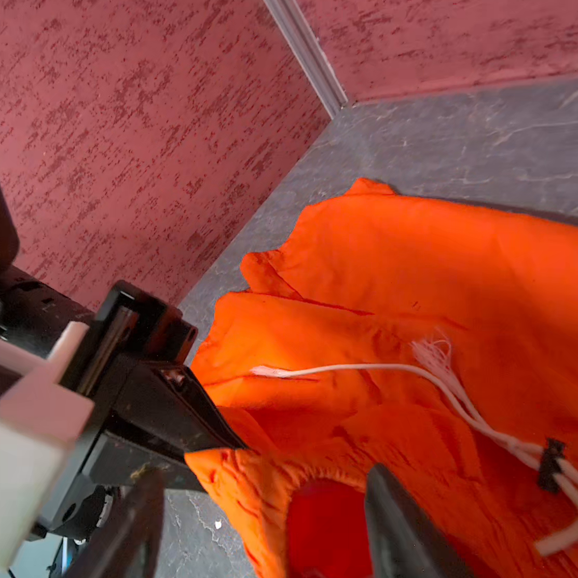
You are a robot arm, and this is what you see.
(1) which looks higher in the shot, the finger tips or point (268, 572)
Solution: the finger tips
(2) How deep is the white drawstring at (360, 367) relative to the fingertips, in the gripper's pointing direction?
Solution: 20.3 cm
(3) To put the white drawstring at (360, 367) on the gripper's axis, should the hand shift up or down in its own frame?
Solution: down
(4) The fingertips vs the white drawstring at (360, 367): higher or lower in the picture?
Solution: lower
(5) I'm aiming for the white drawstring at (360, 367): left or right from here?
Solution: right
